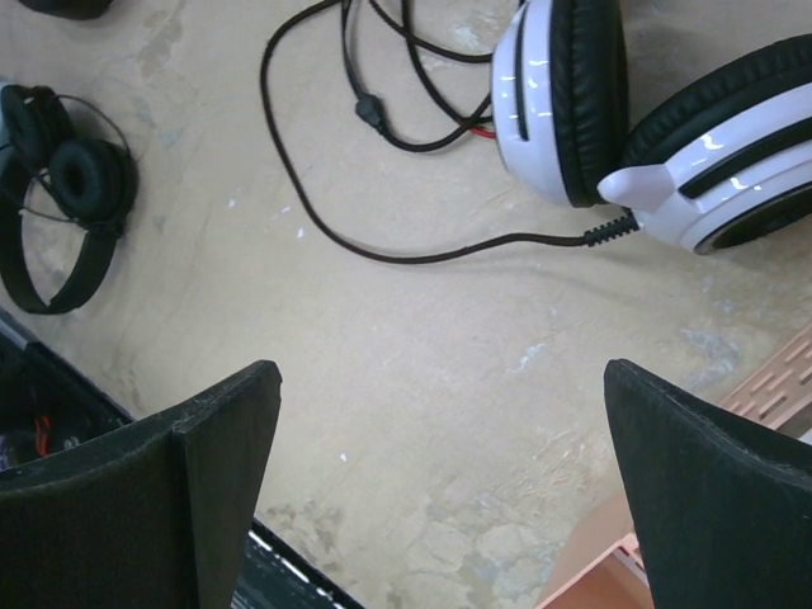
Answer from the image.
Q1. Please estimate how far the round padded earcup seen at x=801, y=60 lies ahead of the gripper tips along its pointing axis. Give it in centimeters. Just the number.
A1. 10.4

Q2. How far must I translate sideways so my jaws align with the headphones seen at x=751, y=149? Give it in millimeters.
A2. right 108

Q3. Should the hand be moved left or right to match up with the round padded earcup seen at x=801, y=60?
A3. right

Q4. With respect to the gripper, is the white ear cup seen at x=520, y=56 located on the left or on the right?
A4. right

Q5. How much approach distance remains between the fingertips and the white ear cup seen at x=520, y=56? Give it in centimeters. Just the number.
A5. 14.1

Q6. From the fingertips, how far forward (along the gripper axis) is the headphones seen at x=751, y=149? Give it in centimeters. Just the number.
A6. 8.3

